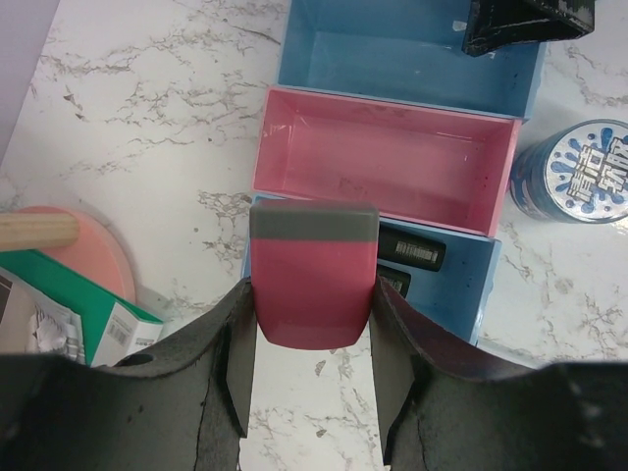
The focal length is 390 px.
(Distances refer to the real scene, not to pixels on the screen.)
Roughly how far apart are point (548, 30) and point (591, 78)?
12.0 centimetres

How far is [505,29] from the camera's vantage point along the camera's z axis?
222mm

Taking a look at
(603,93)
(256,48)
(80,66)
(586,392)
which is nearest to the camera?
(586,392)

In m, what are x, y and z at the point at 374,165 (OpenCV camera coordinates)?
(0.046, -0.061, 0.326)

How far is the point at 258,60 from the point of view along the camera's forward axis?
1.124 feet

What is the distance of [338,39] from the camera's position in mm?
324

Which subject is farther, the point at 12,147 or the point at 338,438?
the point at 12,147

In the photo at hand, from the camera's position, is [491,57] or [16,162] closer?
[491,57]

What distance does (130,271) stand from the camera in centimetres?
36.3

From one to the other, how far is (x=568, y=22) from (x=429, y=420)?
0.216 metres

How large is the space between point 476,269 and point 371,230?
163 millimetres

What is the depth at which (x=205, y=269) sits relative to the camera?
36.4 cm

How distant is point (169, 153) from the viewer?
0.365m

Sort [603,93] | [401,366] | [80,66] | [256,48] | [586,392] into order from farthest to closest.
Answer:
1. [80,66]
2. [256,48]
3. [603,93]
4. [401,366]
5. [586,392]

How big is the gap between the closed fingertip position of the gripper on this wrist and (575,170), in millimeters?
192

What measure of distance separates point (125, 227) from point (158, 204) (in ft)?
0.143

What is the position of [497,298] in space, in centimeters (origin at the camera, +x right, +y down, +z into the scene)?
(14.6, 5.1, 31.5)

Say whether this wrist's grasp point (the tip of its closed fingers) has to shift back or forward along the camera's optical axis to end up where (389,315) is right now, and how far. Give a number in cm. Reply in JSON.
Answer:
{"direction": "back", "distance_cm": 4.4}

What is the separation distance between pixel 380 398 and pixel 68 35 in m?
0.450

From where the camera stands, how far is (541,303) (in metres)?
0.308

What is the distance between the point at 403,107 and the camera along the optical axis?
25.1cm

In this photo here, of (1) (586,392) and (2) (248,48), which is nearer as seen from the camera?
(1) (586,392)

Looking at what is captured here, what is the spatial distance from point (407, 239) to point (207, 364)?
0.247 metres

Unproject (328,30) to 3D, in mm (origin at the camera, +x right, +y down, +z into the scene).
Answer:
(7, -174, 323)

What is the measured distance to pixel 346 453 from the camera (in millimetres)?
348

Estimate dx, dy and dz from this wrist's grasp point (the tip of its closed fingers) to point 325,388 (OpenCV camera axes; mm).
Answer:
(7, 118, 199)

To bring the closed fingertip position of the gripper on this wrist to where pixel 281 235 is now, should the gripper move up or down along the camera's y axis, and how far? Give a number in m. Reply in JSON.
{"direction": "up", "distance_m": 0.019}
